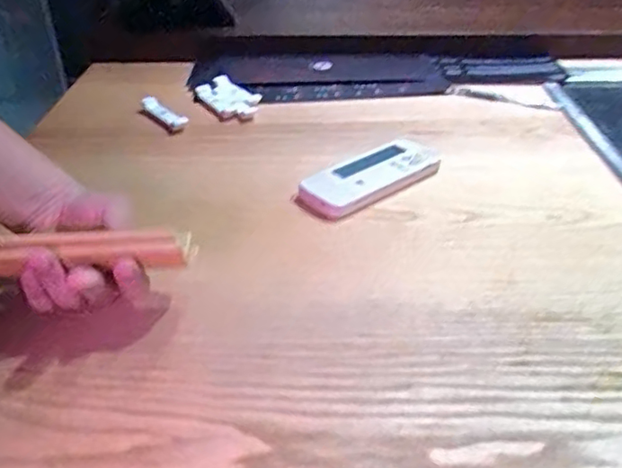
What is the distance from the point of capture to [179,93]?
0.843 meters

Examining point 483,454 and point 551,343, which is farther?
point 551,343

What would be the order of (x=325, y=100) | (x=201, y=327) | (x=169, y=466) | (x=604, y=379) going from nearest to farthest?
(x=169, y=466) → (x=604, y=379) → (x=201, y=327) → (x=325, y=100)

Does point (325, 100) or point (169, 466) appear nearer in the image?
point (169, 466)

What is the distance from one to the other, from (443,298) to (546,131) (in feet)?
1.112

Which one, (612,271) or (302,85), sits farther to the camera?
(302,85)

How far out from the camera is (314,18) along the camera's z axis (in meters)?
1.089

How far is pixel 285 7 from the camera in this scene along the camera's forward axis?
118.7 cm

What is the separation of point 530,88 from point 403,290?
1.475ft

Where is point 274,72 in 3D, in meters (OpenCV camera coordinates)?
(-0.054, -0.238, 0.892)

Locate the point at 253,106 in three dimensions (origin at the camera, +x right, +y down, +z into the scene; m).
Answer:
(-0.072, -0.160, 0.758)

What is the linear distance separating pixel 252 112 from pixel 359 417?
466 millimetres

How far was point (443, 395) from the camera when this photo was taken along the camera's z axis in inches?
15.50

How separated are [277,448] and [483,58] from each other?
2.277 ft

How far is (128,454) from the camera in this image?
360 millimetres

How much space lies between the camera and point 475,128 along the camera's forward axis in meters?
0.713

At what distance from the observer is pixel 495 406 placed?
387 mm

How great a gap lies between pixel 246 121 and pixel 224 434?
17.91 inches

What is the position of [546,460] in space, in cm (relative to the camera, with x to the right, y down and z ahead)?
(13.7, 13.2, 35.2)

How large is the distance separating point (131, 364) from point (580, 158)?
1.665ft

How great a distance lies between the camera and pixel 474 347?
1.392ft

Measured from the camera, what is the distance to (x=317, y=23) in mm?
1065

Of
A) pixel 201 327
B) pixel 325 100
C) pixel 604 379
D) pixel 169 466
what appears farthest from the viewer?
pixel 325 100
